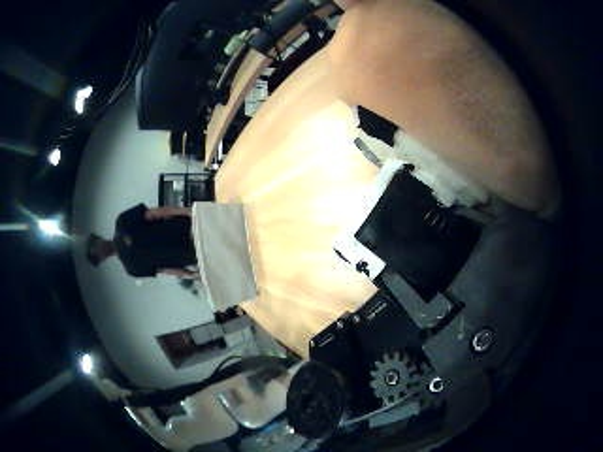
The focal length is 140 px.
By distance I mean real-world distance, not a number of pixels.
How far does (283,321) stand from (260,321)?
0.652ft

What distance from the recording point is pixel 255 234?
410 millimetres

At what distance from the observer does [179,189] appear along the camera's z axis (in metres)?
1.89

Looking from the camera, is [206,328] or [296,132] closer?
[296,132]

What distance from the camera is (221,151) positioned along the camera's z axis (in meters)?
1.86

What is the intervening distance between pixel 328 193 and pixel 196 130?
2886 millimetres

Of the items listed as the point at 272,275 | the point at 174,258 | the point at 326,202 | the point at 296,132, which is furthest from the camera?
the point at 174,258

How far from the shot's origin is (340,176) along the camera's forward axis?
198mm

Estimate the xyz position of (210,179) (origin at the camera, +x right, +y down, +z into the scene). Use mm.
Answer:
(-1760, -810, 2374)

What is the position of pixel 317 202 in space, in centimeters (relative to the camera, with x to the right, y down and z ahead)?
(2.7, -3.2, 23.4)

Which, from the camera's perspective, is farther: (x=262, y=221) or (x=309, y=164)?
(x=262, y=221)

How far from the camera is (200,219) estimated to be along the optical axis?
345mm

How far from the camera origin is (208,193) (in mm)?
2375

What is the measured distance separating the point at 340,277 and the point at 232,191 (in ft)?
1.68

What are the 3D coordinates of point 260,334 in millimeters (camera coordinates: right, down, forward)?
(-865, 2412, 2454)

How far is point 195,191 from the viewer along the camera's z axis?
88.33 inches

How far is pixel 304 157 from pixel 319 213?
10.8 centimetres

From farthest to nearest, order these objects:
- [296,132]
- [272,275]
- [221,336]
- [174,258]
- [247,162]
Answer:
1. [221,336]
2. [174,258]
3. [247,162]
4. [272,275]
5. [296,132]

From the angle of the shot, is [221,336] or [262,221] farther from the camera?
[221,336]

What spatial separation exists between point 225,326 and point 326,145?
3394 mm

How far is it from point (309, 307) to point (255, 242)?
24.7cm

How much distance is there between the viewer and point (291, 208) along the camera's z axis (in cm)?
28.4

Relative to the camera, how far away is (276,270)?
1.140ft
